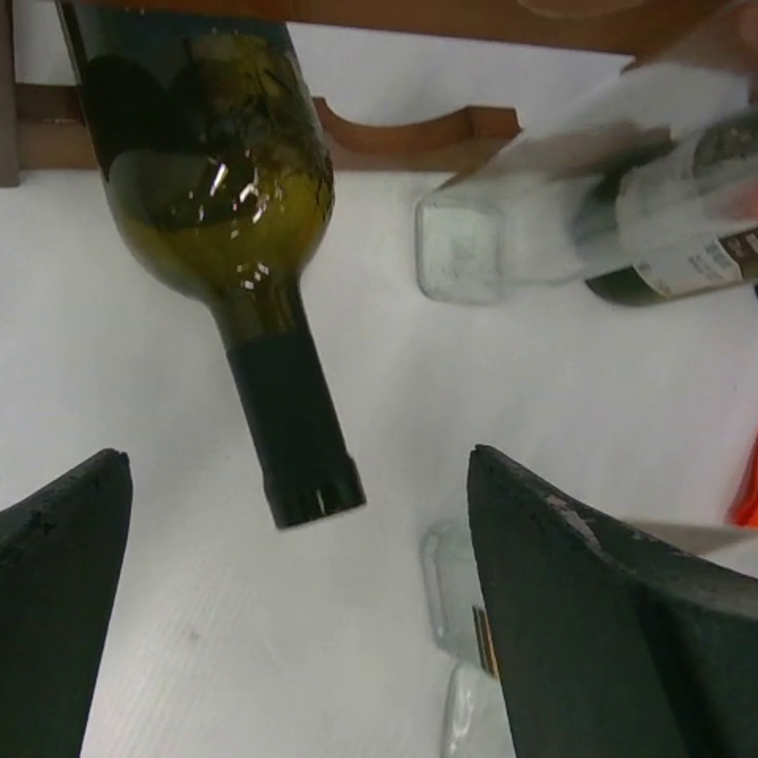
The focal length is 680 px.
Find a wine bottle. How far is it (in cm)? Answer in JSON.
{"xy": [213, 161], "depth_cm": 19.9}
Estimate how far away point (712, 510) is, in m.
0.39
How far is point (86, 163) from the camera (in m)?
0.27
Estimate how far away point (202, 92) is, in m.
0.20
